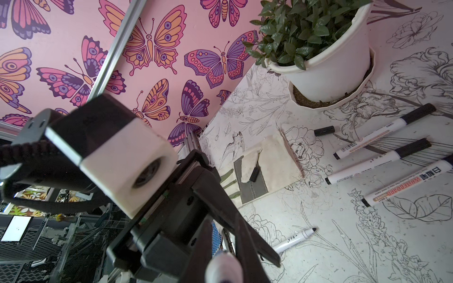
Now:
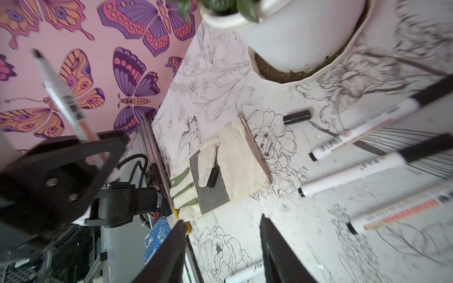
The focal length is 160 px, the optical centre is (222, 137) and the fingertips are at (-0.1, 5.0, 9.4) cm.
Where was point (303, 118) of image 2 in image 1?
[329, 132]
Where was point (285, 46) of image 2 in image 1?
[318, 85]
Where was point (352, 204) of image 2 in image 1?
[366, 188]
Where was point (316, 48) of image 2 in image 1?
[338, 87]
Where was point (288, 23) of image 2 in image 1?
[322, 72]
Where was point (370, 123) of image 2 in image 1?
[375, 132]
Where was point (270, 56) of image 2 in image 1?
[306, 91]
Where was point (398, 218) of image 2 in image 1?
[396, 191]
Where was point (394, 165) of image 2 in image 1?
[393, 159]
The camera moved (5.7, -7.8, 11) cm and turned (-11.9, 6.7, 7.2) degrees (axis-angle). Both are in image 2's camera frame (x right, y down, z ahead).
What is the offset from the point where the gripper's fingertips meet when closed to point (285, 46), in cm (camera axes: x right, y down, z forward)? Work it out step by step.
Same point in image 1: (318, 85)
Lens distortion: small
Corrected for the turn = (318, 85) rotated by (11.9, -6.7, -7.2) degrees = (293, 38)
Parallax in x = 293 − 285 = 8 px, too small to triangulate
Depth by eye ≈ 18.8 cm
Right of the camera ≈ 7.5 cm
Down from the camera ≈ -10.1 cm
Offset = (right, down, depth) − fingertips = (7.5, -10.1, 18.8) − (-0.1, 5.0, 9.4) = (7.6, -15.1, 9.4) cm
If I closed now, would that point be between the fingertips? no
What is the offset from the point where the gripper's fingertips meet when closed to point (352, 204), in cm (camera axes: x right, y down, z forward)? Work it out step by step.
Same point in image 1: (366, 188)
Lens distortion: small
Corrected for the turn = (366, 188) rotated by (11.9, -6.7, -7.2) degrees = (334, 135)
Parallax in y = 135 − 204 = -69 px
Pixels from centre = 135 − 137 = -2 px
Depth = (focal length × move down − pixels from centre × move ahead) ÷ parallax = (160 × (-7.8) − (-2) × 11) ÷ (-69) = (-1248 − (-22)) ÷ (-69) = -1226 ÷ (-69) = 17.8 cm
Right of the camera ≈ 14.6 cm
Down from the camera ≈ 7.0 cm
Offset = (right, down, depth) − fingertips = (14.6, 7.0, 17.8) − (-0.1, 5.0, 9.4) = (14.7, 2.0, 8.4) cm
If I closed now, would that point be between the fingertips? no
